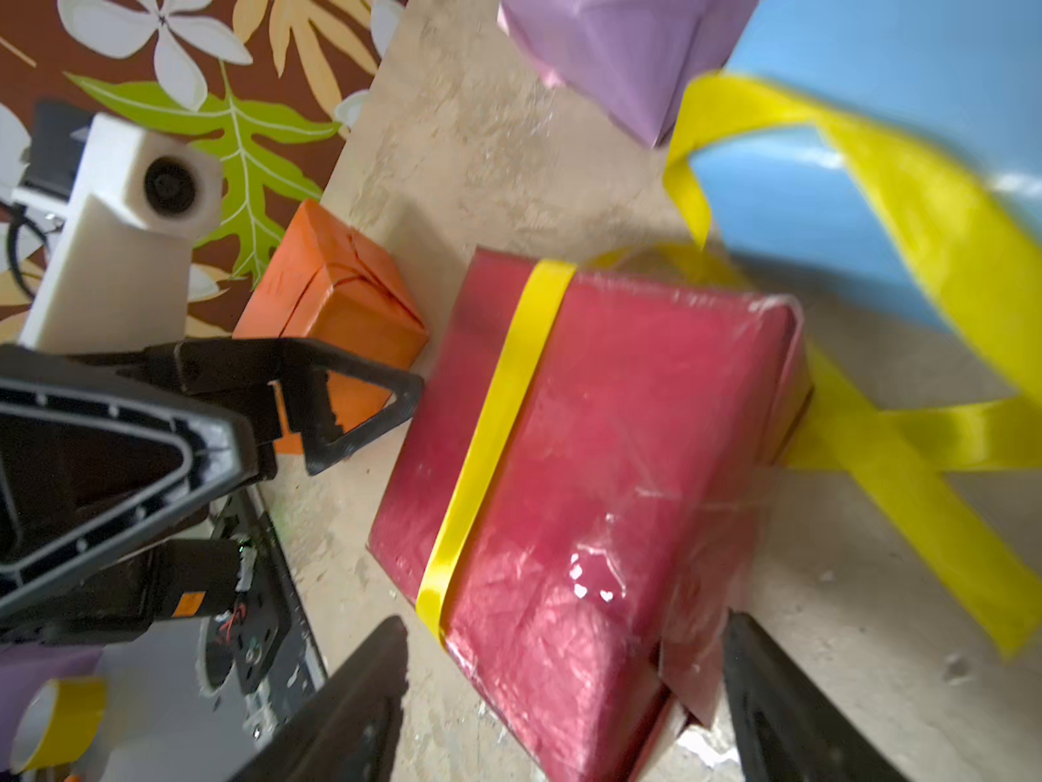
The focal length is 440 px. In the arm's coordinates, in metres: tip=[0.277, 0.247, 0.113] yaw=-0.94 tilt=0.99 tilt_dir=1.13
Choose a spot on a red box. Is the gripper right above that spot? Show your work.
Red box: at (602, 574)
Spot straight below the gripper: (615, 629)
Offset right in the image: about -0.003 m
Offset up in the image: about 0.012 m
Image right, in the arm's axes = (cos(yaw), sin(yaw)) = (cos(-0.94), sin(-0.94)) = (0.590, -0.808)
Image up, in the arm's axes = (-sin(yaw), cos(yaw)) = (0.808, 0.590)
Move = offset right * image right + offset up * image up = -0.003 * (0.590, -0.808) + 0.012 * (0.808, 0.590) = (0.008, 0.010) m
New position = tip + move = (0.277, 0.247) + (0.008, 0.010) = (0.285, 0.257) m
Distance to move = sqrt(0.008^2 + 0.010^2) = 0.013 m
Lined up (within 0.02 m)? 0.013 < 0.02, so yes
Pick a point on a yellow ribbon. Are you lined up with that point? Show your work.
Yellow ribbon: at (549, 275)
Spot straight below the gripper: (615, 629)
Offset right in the image: about -0.021 m
Offset up in the image: about 0.104 m
Image right, in the arm's axes = (cos(yaw), sin(yaw)) = (cos(-0.94), sin(-0.94)) = (0.590, -0.808)
Image up, in the arm's axes = (-sin(yaw), cos(yaw)) = (0.808, 0.590)
Move = offset right * image right + offset up * image up = -0.021 * (0.590, -0.808) + 0.104 * (0.808, 0.590) = (0.072, 0.078) m
New position = tip + move = (0.277, 0.247) + (0.072, 0.078) = (0.349, 0.325) m
Distance to move = sqrt(0.072^2 + 0.078^2) = 0.106 m
Lined up (within 0.02 m)? 0.106 >= 0.02, so no
